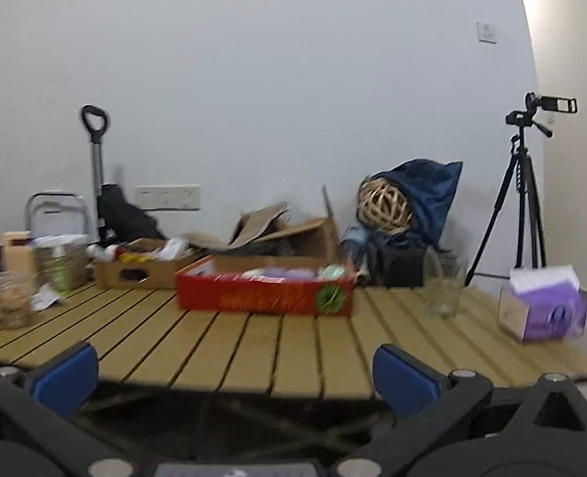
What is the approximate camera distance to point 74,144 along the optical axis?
59.05 inches

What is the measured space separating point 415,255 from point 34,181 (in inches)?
58.40

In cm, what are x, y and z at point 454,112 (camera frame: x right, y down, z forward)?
(63.1, -48.1, 150.3)

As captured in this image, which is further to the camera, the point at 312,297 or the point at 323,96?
the point at 323,96

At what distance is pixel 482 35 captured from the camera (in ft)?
4.83

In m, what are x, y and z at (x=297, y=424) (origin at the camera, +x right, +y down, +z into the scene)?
(0.010, 0.255, 0.544)

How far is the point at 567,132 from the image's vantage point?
7.860ft

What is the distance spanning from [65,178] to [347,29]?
126.0 centimetres

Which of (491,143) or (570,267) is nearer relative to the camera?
(570,267)

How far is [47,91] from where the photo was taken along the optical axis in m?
1.47

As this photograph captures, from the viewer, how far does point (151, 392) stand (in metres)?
0.46

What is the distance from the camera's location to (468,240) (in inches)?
61.01

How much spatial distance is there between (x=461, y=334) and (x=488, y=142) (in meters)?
1.13

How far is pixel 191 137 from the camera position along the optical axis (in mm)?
1509

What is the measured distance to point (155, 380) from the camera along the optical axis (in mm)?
471

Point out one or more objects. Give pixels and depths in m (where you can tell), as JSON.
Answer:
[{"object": "wooden slatted table", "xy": [236, 343], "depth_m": 0.614}, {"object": "red cardboard box", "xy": [264, 295], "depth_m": 0.755}, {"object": "purple tissue box", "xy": [543, 312], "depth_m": 0.568}, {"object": "tripod", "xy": [526, 200], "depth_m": 1.288}, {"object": "jar", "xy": [11, 300], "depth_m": 0.599}, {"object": "glass", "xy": [443, 292]}]

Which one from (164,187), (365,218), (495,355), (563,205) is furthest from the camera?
(563,205)

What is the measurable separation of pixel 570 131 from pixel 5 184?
327.9 centimetres
